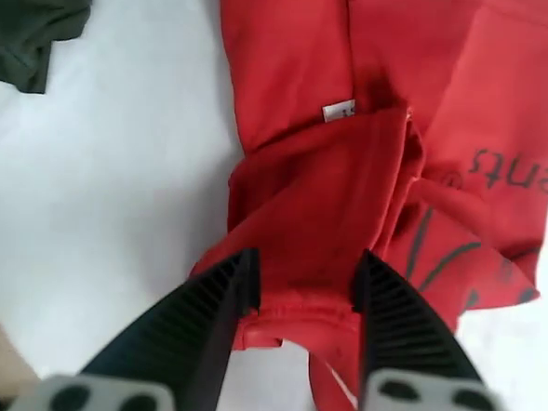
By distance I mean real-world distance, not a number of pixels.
The distance of point <517, 3> from point <309, 81> is about 9.8 cm.
A straight line from point <481, 194> to point <200, 189> would be 13.5 cm long.
The camera is separated from point <309, 81> by 19.3 cm.
Looking through the camera, point <481, 194> is about 19.8 cm away.
The vector from point <201, 57> to point <216, 39> has a length of 1.1 cm.
Point <216, 39> sits 19.8 cm from the camera.
Seen from the camera, point <92, 128> lies at a depth of 20.4 cm.
